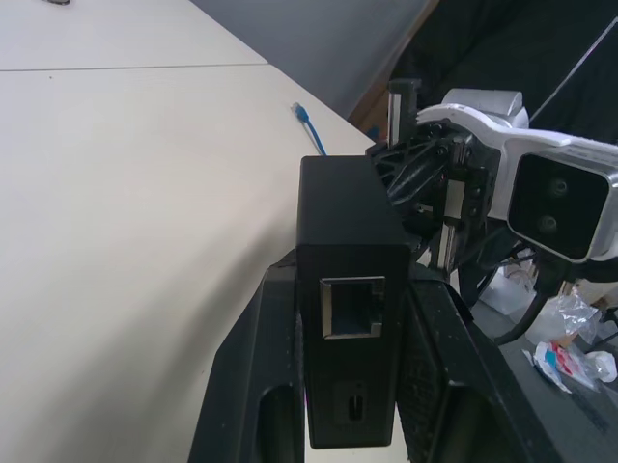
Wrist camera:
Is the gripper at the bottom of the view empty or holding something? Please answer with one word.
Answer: Holding
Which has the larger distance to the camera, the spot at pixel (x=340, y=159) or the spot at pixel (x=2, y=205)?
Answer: The spot at pixel (x=2, y=205).
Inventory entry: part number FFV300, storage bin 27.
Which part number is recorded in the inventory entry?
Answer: The recorded part number is FFV300.
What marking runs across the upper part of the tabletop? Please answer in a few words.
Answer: A thin dark straight line
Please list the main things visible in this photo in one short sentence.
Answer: The photo shows a black box-shaped object between dark gripper fingers, a pale tabletop, a blue cable, part of a white and black robotic device, and some plastic bags.
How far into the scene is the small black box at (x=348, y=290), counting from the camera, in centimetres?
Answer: Roughly 7.3 cm.
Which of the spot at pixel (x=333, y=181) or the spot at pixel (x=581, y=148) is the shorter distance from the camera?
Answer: The spot at pixel (x=333, y=181).
